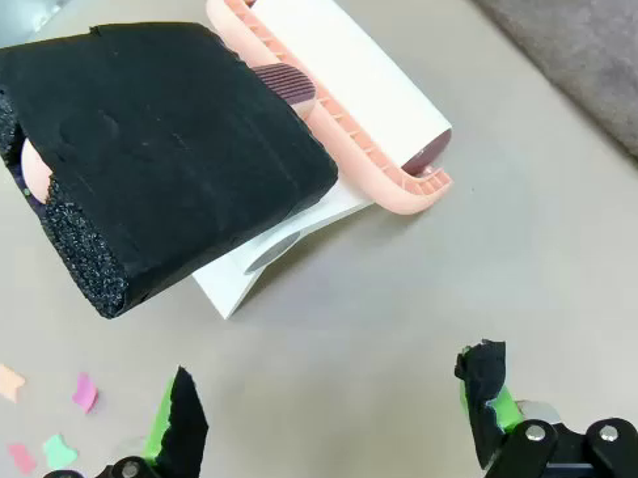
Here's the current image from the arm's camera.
> How far away from the viewer does the point at column 210, row 81 sit (cm)?
13.1 centimetres
> Which object, the point at column 190, row 448 or the point at column 232, row 63, has more distance to the camera?
the point at column 232, row 63
> From where this photo was taken, how far away is the black foam block @ column 152, row 161 (cm)?
10.6 centimetres
> is the point at column 13, row 146 further away than 5 centimetres from cam
yes
> Which of these is closer to the viewer: the point at column 58, row 118 or the point at column 626, row 174?
the point at column 58, row 118
> Please report the distance between the lens and the point at column 170, row 227. Use cm.
10.1 centimetres
